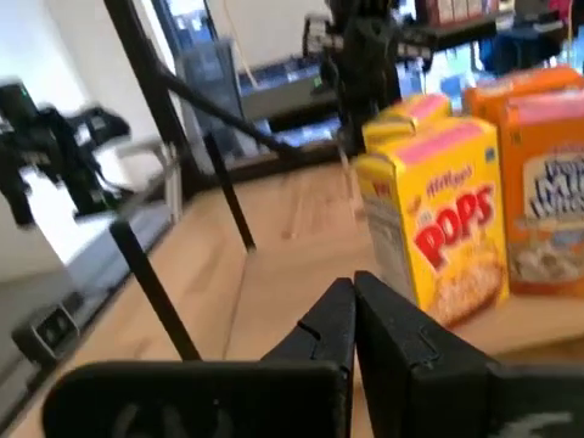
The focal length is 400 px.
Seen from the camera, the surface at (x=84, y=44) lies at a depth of 274.0 cm.
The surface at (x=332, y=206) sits 59.0 cm from the camera.
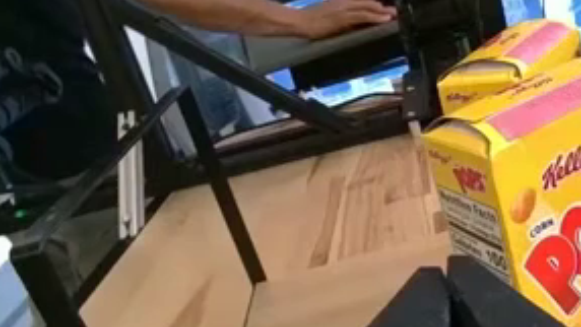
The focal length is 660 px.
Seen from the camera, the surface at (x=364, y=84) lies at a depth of 106.8 cm.
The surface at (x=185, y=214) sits 74.5 cm from the camera.
